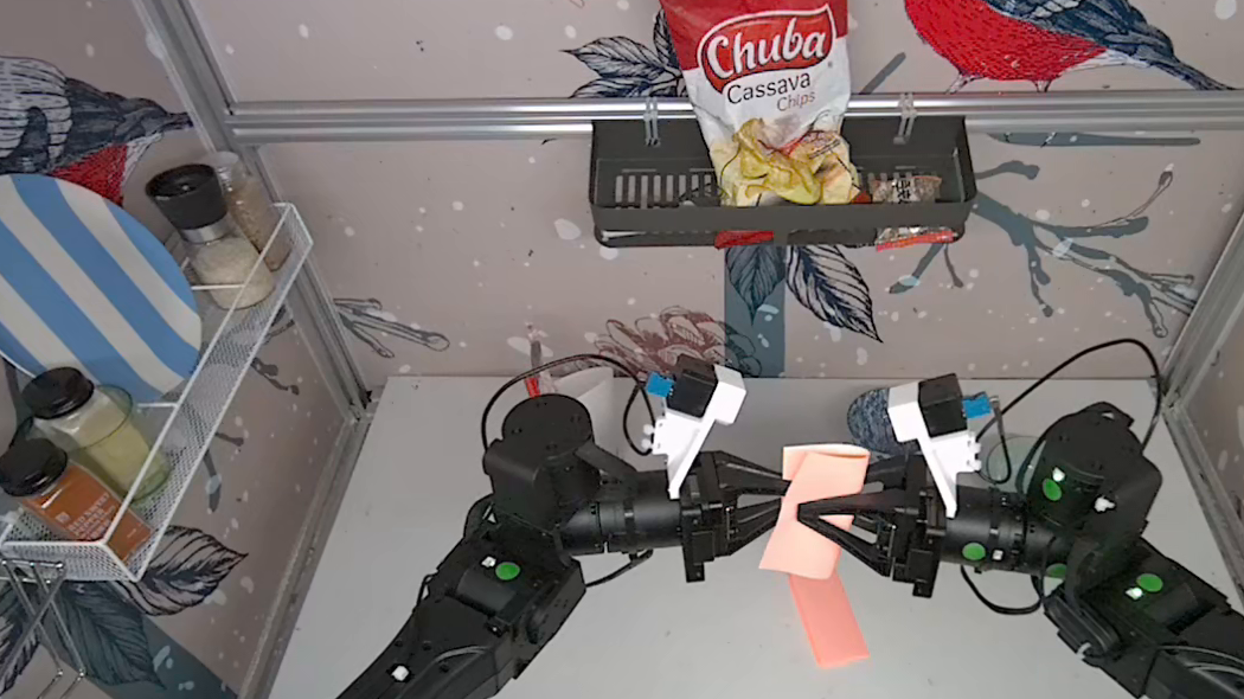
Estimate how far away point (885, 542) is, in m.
0.615
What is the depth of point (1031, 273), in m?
1.174
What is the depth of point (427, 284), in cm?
116.3
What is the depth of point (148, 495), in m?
0.711
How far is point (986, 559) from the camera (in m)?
0.603
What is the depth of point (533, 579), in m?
0.557
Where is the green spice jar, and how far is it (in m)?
(98, 428), 0.656 m
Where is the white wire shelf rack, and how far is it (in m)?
(162, 476), 0.723 m
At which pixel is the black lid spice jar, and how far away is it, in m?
(226, 271), 0.842 m
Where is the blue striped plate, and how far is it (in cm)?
(109, 302), 75.3 cm
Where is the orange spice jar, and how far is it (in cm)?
(82, 506), 63.4 cm
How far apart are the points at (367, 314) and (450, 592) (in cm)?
76.5
